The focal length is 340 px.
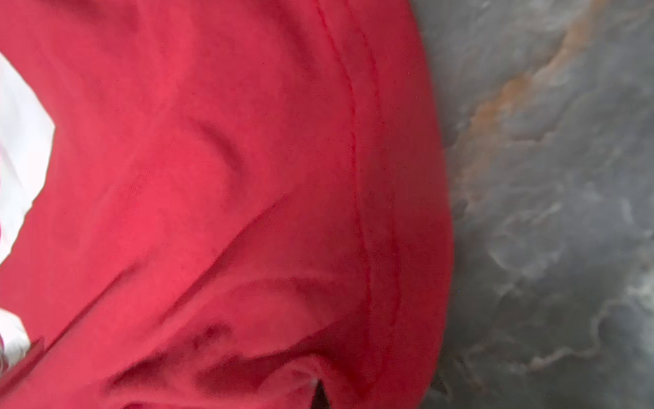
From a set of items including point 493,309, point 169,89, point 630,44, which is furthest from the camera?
point 169,89

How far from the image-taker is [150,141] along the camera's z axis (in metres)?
0.105

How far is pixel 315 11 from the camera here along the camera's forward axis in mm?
78

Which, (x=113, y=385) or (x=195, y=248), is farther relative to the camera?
(x=113, y=385)

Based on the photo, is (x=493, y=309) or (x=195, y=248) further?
(x=195, y=248)

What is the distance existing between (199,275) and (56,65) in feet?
0.283

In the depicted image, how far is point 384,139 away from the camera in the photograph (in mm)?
77

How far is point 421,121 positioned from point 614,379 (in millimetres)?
62

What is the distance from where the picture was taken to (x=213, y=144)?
0.094 metres

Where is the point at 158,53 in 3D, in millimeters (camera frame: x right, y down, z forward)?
(-48, -41, 99)

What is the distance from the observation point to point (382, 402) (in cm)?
8.4

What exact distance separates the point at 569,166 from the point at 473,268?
0.089 ft

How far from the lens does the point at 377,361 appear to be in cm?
8.6

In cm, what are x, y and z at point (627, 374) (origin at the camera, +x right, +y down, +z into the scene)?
(5.8, 3.1, 6.3)

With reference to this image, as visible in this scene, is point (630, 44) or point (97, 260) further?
point (97, 260)

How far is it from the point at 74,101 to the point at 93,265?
57mm

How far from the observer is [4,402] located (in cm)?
19.4

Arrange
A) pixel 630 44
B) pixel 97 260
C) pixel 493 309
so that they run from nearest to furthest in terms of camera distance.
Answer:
pixel 630 44 → pixel 493 309 → pixel 97 260

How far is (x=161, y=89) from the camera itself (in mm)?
101

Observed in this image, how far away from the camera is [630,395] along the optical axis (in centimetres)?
6.3

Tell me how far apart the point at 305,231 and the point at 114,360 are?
104 mm

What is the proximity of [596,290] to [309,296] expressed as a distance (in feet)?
0.212

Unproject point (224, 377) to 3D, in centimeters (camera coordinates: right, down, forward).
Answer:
(-3.3, 5.2, 11.2)
